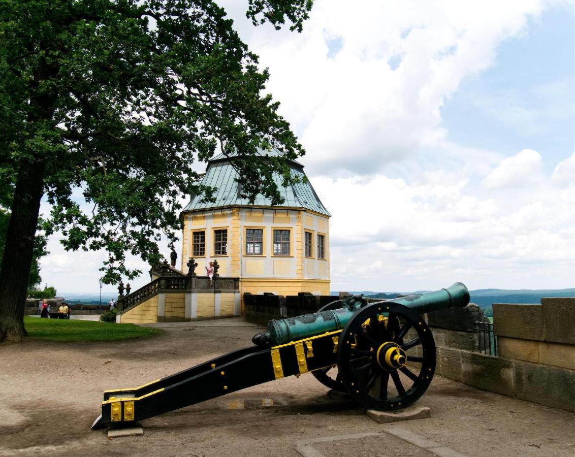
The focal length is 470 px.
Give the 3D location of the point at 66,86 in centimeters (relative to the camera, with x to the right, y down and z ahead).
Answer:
(-530, -340, 1136)

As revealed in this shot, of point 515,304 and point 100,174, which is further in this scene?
point 100,174

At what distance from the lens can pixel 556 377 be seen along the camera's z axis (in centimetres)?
556

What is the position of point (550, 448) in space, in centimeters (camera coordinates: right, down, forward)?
(239, 200, 432)

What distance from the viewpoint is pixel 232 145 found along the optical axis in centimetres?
1252

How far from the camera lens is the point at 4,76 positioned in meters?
10.6

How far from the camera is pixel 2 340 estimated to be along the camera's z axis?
11.9 m

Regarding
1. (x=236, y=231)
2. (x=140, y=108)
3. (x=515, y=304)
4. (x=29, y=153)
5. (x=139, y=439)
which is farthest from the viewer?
(x=236, y=231)

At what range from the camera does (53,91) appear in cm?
1152

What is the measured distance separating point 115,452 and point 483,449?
3.35 meters

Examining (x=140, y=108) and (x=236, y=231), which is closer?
(x=140, y=108)

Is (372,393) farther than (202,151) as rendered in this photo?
No

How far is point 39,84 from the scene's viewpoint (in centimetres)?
1163

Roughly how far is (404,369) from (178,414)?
109 inches

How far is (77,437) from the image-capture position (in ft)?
15.9

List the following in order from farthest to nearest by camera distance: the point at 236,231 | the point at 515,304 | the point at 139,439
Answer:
the point at 236,231 > the point at 515,304 > the point at 139,439

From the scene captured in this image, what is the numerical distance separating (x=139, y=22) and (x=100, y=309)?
29.9 m

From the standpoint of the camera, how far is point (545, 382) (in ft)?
18.7

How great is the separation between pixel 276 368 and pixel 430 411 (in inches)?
75.1

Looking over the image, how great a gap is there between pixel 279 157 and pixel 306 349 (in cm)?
866

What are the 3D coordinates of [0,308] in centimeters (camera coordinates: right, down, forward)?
(-732, 205, 1209)

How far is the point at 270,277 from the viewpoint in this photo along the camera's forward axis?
29109 mm

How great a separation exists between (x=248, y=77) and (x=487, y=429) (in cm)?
1123
